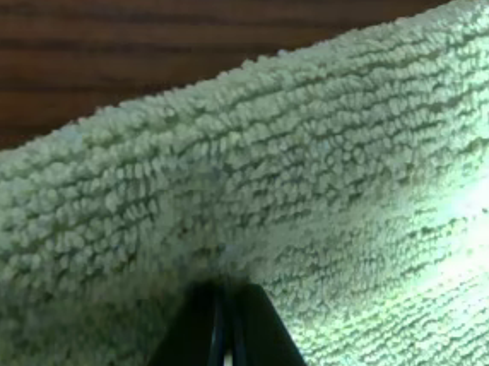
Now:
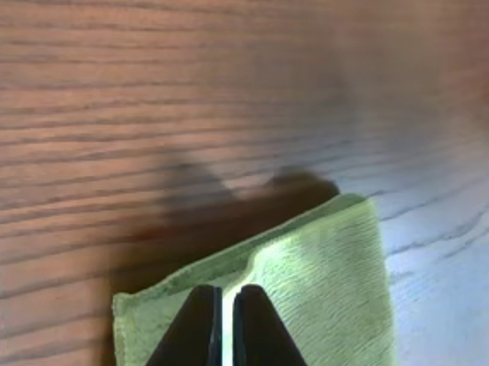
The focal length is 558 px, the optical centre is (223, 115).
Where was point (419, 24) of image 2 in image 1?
out of view
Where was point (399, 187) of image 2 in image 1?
out of view
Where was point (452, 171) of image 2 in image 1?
out of view
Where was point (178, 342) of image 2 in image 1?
on the gripper
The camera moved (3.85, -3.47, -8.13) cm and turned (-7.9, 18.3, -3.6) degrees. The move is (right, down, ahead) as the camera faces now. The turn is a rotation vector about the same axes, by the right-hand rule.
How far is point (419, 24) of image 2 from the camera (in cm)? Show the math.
Same point in image 1: out of view, so can't triangulate
Depth ≈ 30.7 cm
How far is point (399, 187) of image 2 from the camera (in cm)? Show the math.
Same point in image 1: out of view, so can't triangulate
Depth ≈ 32.7 cm
